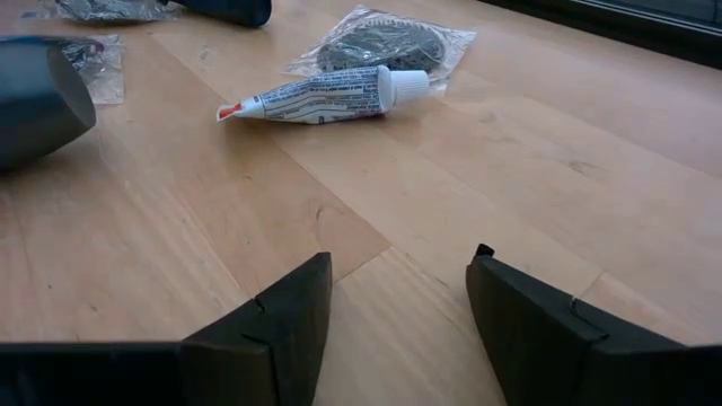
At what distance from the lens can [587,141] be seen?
17.9 cm

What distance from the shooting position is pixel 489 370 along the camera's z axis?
92 millimetres

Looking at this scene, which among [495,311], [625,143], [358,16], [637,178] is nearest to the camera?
[495,311]

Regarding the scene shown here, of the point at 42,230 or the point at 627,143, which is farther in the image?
the point at 627,143

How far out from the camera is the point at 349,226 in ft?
0.413

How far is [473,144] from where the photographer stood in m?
0.171

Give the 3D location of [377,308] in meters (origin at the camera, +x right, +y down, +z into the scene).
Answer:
(0.004, 0.029, 0.103)

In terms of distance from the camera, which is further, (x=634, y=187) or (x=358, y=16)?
(x=358, y=16)

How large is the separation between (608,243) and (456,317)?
0.069 meters

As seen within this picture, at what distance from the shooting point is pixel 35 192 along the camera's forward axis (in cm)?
12.9

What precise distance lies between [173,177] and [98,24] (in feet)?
0.649

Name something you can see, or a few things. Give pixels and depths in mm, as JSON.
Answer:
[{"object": "toothpaste tube", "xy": [322, 95], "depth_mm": 165}]

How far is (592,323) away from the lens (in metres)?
0.065

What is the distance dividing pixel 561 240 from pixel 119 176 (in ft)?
0.529

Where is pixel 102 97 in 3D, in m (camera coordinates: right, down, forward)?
(-0.127, -0.053, 0.179)

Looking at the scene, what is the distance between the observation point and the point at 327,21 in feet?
0.917

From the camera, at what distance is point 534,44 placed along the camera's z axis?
10.84 inches

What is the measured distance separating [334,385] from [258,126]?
0.394 feet
